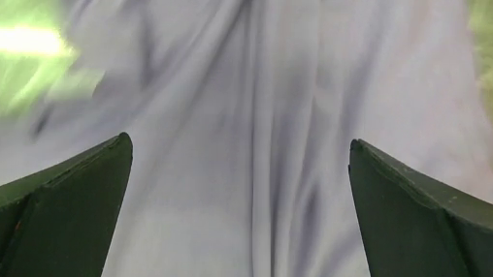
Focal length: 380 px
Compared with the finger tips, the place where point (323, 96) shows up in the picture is higher.
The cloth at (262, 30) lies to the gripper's right.
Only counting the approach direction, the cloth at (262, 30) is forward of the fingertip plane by 14.3 centimetres.
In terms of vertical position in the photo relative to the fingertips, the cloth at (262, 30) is further up.
